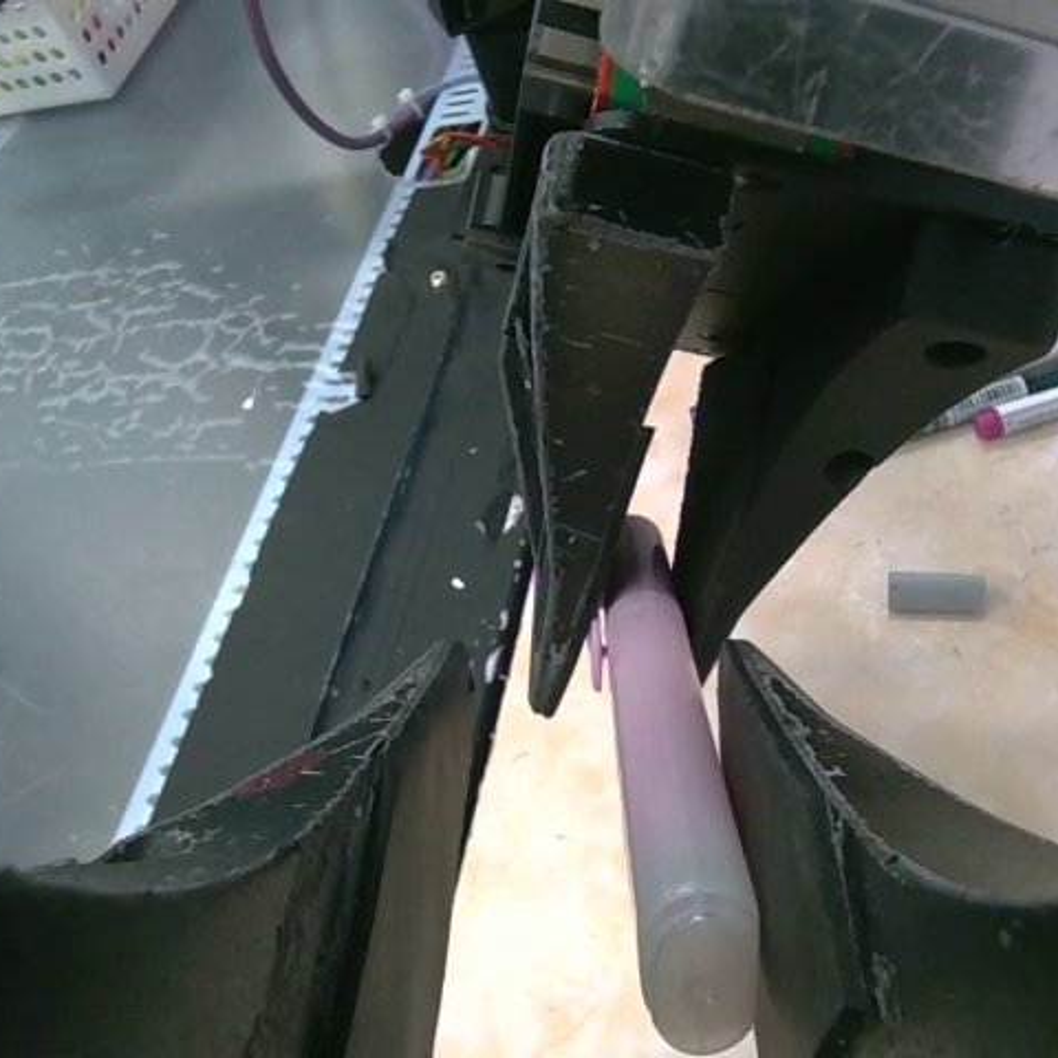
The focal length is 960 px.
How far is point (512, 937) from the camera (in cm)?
28.9
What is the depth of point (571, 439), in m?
0.14
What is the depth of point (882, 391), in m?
0.13
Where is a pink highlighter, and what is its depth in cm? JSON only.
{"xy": [693, 898], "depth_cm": 10.5}
